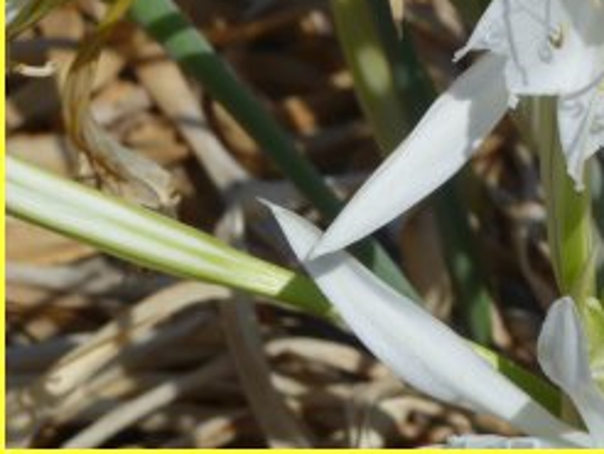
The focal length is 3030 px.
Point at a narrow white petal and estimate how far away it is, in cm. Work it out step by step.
Location: (418, 339)
Edges: (266, 204), (585, 445)
Size in pixels = sqrt((585 - 266)^2 + (445 - 204)^2) = 400 px
Real size ≈ 5.1 cm
Distance from the camera = focal length * real size / size in pixels = 3030 * 5.1 / 400 = 38.6 cm
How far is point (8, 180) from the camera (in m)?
0.38
